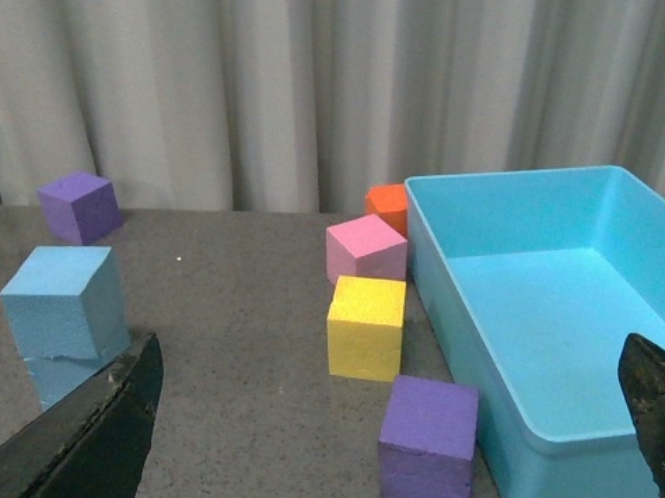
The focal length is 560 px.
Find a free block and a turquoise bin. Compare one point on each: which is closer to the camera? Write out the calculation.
Free block: at (427, 434), depth ≈ 34.5 cm
Turquoise bin: at (539, 266), depth ≈ 61.1 cm
Comparison: 34.5 < 61.1
Closer to the camera: free block
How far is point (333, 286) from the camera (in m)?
0.585
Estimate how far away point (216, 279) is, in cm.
59.6
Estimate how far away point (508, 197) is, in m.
0.596
